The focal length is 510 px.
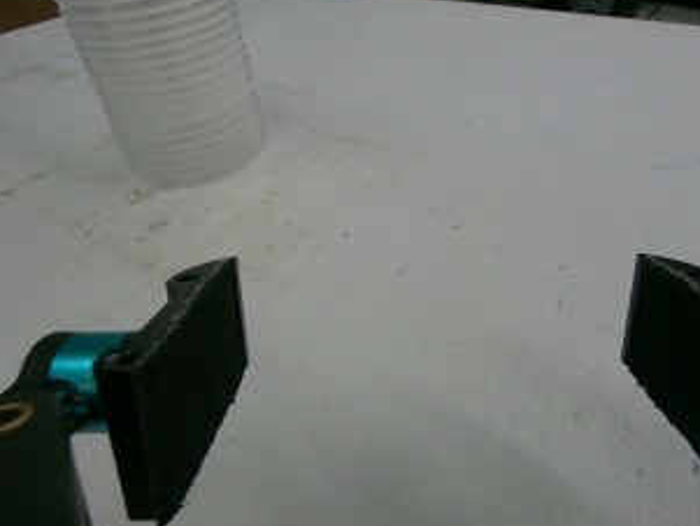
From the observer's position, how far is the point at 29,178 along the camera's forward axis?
0.875ft

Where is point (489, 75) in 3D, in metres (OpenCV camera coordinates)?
(0.086, -0.115, 0.306)

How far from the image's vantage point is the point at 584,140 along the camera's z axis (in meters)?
0.238

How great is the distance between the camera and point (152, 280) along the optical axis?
191 mm

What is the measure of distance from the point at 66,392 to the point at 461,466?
0.302 feet

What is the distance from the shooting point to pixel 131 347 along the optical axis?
71 mm

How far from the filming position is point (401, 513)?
0.387 feet

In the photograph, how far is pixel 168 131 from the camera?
22.2 centimetres

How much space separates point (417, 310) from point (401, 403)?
36 millimetres

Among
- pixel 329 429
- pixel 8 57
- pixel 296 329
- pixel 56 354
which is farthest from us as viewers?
pixel 8 57

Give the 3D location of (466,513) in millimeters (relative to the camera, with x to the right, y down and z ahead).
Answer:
(27, 59, 116)

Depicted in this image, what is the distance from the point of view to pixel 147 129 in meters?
0.224

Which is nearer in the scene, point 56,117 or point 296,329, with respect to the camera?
point 296,329

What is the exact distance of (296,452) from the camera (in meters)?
0.132

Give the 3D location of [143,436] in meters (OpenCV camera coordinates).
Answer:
(-0.027, 0.023, 0.067)

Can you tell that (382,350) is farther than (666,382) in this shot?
Yes

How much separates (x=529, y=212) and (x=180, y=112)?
153 mm

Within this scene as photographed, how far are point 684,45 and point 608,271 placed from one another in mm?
244

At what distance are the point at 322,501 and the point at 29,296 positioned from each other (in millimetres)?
140

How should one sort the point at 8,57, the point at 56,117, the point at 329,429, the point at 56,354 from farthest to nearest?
the point at 8,57 → the point at 56,117 → the point at 329,429 → the point at 56,354

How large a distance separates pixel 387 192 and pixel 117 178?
0.444 ft

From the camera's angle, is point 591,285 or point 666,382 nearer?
point 666,382

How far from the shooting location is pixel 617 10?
1.329 metres
